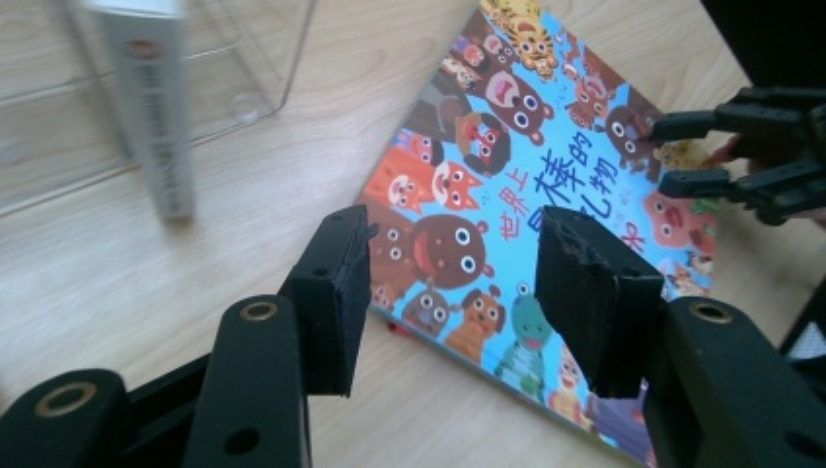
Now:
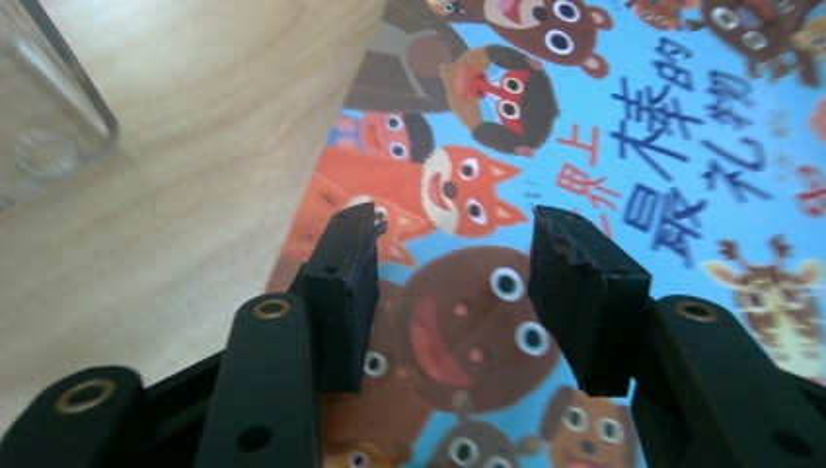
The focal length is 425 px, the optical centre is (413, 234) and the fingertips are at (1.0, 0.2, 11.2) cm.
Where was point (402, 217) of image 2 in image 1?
[420, 190]
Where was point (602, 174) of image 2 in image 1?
[523, 197]
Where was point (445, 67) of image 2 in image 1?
[458, 118]
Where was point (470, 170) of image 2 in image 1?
[458, 177]
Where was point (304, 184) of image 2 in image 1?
[372, 160]
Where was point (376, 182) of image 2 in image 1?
[412, 170]
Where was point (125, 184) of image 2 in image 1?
[279, 134]
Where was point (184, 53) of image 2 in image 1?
[317, 69]
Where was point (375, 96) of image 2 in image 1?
[419, 125]
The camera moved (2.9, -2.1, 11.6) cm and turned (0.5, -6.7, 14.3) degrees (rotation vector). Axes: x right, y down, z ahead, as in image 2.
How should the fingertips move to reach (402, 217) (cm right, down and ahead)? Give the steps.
Match in image 1: (420, 190)
Lens distortion: small
Without the rotation = (420, 190) rotated by (-0.5, 6.7, -14.3) degrees = (459, 187)
Disparity in x = 459 - 402 = 57 px
Pixels from centre = 459 - 413 = 46 px
Depth = (focal length * move right - pixels from centre * move ahead) / disparity = (425 * 2.9 - 46 * 11.6) / 57 = (1232.5 - 533.6) / 57 = 698.9 / 57 = 12.3 cm
Right of the camera = (x - centre x) * depth / focal length = (402 - 413) * 12.3 / 425 = -0.3 cm
Down from the camera = (y - centre y) * depth / focal length = (217 - 234) * 12.3 / 425 = -0.5 cm
Offset = (right, down, depth) - fingertips = (-0.3, -0.5, 12.3) - (1.0, 0.2, 11.2) = (-1.3, -0.7, 1.1) cm
Would the fingertips close on that exact spot? maybe
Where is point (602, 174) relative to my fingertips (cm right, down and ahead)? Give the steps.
Match in image 1: (523, 197)
Lens distortion: small
Without the rotation = (523, 197) rotated by (-0.5, 6.7, -14.3) degrees = (564, 166)
Disparity in x = 564 - 602 = -38 px
Pixels from centre = 564 - 413 = 151 px
Depth = (focal length * move right - pixels from centre * move ahead) / disparity = (425 * 2.9 - 151 * 11.6) / (-38) = (1232.5 - 1751.6) / (-38) = -519.1 / (-38) = 13.7 cm
Right of the camera = (x - centre x) * depth / focal length = (602 - 413) * 13.7 / 425 = 6.1 cm
Down from the camera = (y - centre y) * depth / focal length = (174 - 234) * 13.7 / 425 = -1.9 cm
Offset = (right, down, depth) - fingertips = (6.1, -1.9, 13.7) - (1.0, 0.2, 11.2) = (5.1, -2.1, 2.5) cm
Would the fingertips close on that exact spot? no
